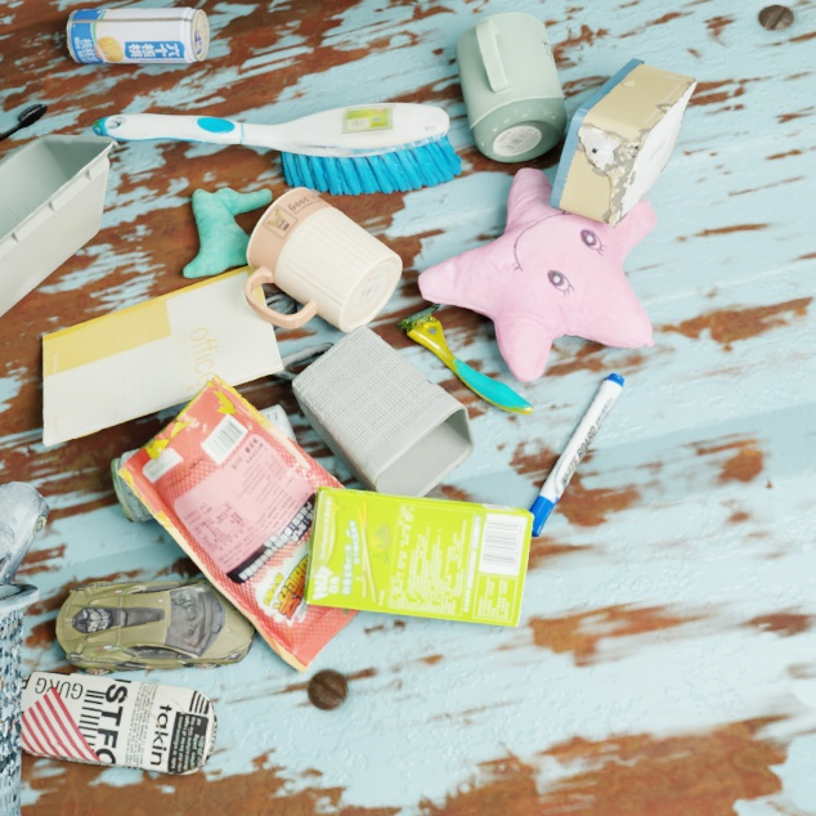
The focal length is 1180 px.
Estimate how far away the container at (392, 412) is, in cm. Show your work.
Edges: (324, 354), (443, 480)
Physical span parallel to the image plane ≈ 13.5 cm
Apparent span = √((443 − 324)² + (480 − 354)²) = 173 px
Distance = focal length × physical span ÷ apparent span = 1180 × 13.5 ÷ 173 = 92.1 cm
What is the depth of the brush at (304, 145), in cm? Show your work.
Edges: (95, 133), (448, 117)
Physical span parallel to the image plane ≈ 31.3 cm
Apparent span = √((448 − 95)² + (133 − 117)²) = 353 px
Distance = focal length × physical span ÷ apparent span = 1180 × 31.3 ÷ 353 = 104.6 cm
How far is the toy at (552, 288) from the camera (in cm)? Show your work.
Edges: (418, 285), (630, 285)
Physical span parallel to the image plane ≈ 17.0 cm
Apparent span = 630 − 418 = 212 px
Distance = focal length × physical span ÷ apparent span = 1180 × 17.0 ÷ 212 = 94.6 cm
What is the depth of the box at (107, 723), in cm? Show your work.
Edges: (21, 711), (215, 734)
Physical span parallel to the image plane ≈ 14.6 cm
Apparent span = √((215 − 21)² + (734 − 711)²) = 195 px
Distance = focal length × physical span ÷ apparent span = 1180 × 14.6 ÷ 195 = 88.3 cm
